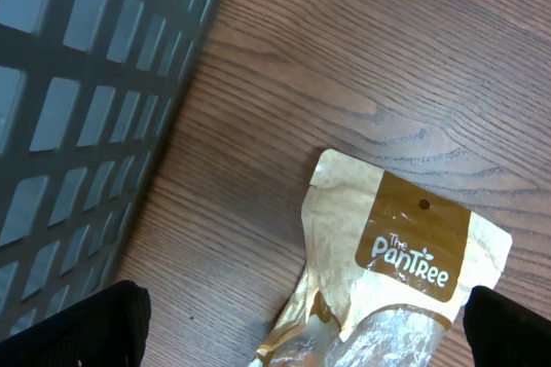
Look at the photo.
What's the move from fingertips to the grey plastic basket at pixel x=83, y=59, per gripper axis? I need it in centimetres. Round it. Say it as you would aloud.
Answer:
seven centimetres to the left / six centimetres up / five centimetres forward
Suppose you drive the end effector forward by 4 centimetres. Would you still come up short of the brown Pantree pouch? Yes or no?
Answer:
yes
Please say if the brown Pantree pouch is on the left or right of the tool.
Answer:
right
